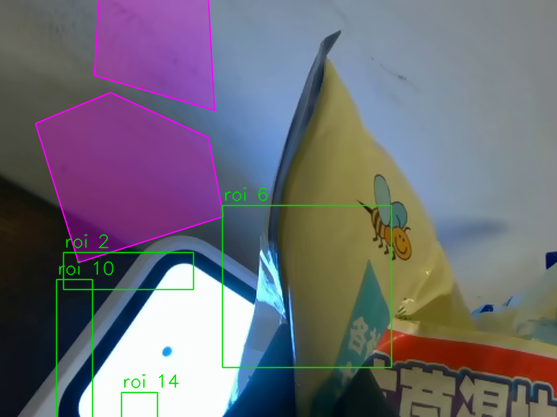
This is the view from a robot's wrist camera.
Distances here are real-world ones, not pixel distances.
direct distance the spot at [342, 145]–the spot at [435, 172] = 0.095 m.
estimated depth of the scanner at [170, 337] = 0.180 m.
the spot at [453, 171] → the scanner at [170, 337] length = 0.153 m.
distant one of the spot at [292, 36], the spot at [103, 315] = The spot at [103, 315].
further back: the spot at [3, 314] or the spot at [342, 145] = The spot at [3, 314].
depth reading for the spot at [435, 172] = 0.172 m.
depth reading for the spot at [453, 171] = 0.168 m.
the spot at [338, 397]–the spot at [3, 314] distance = 0.214 m.
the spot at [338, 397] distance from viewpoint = 0.067 m.
